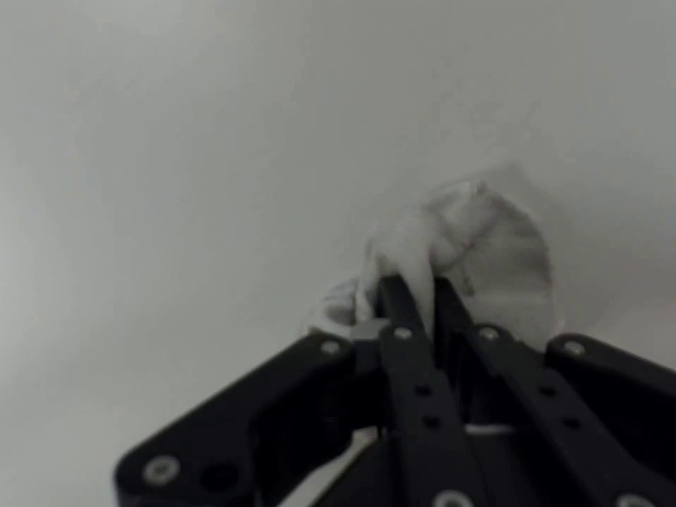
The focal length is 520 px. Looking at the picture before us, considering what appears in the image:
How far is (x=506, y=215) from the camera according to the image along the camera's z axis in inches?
6.58

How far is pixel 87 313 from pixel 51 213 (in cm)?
3.7

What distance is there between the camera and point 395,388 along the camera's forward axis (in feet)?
0.323

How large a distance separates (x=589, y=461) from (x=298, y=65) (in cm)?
13.1

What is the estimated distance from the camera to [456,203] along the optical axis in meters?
0.165

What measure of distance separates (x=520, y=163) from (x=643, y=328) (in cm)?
7.3

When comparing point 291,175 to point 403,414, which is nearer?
point 403,414

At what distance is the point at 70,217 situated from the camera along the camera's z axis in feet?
0.562

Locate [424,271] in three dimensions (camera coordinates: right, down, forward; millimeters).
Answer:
(26, 6, 159)

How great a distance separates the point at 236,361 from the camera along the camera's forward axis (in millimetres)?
184

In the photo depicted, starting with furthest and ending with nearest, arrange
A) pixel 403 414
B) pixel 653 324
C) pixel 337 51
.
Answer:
pixel 653 324 > pixel 337 51 > pixel 403 414

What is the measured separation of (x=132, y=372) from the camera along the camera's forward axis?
0.185 metres

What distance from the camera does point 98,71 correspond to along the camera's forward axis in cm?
16.0

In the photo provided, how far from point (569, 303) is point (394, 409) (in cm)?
11.0

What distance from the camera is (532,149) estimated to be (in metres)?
0.166

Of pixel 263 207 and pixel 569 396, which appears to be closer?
pixel 569 396

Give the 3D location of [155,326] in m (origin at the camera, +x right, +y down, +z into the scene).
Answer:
(-0.065, 0.026, 0.181)

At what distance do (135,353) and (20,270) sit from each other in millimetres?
49

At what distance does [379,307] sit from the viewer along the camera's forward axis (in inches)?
6.47

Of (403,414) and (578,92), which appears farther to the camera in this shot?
(578,92)

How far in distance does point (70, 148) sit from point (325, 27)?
0.297 ft

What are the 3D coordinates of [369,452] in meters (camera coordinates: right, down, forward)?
(0.005, 0.035, 0.092)

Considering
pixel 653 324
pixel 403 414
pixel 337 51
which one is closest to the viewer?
pixel 403 414
